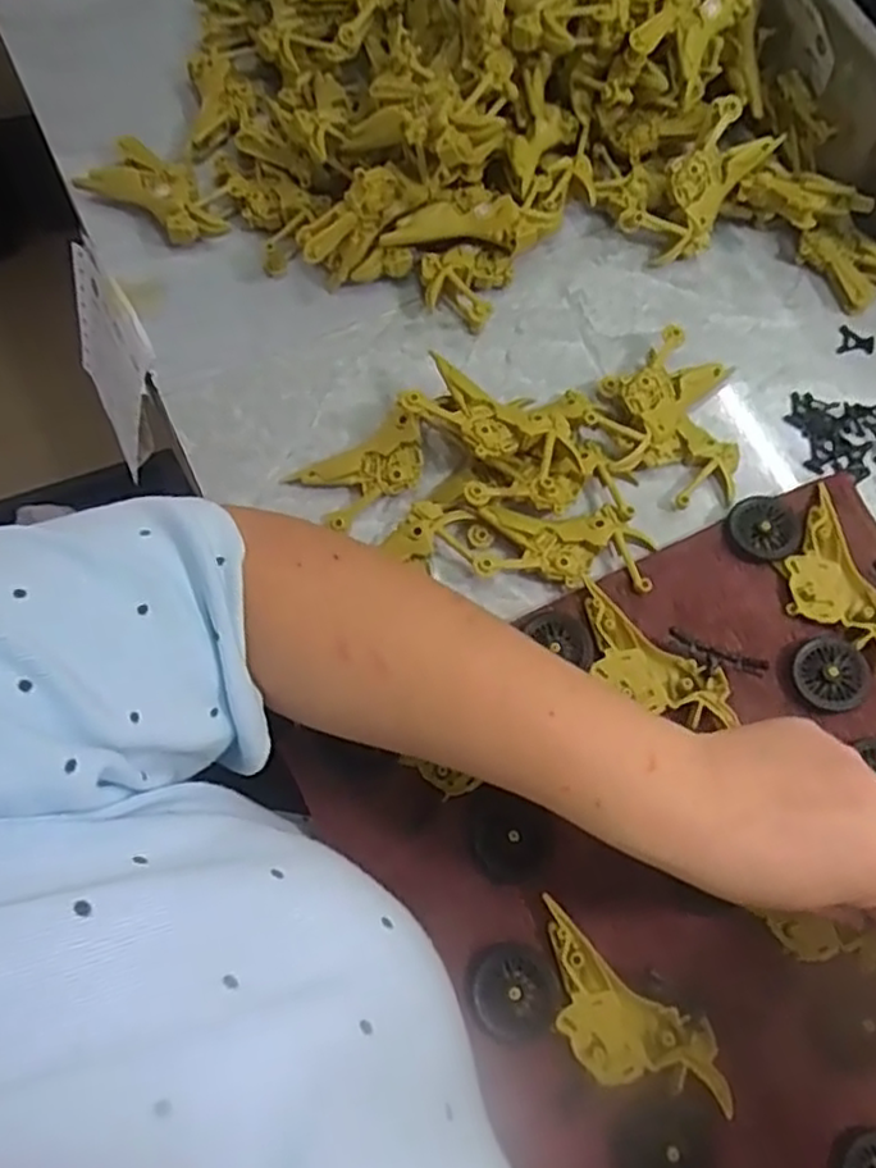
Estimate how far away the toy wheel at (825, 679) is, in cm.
41.7
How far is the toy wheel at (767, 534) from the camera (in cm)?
45.2
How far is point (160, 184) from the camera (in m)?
0.523
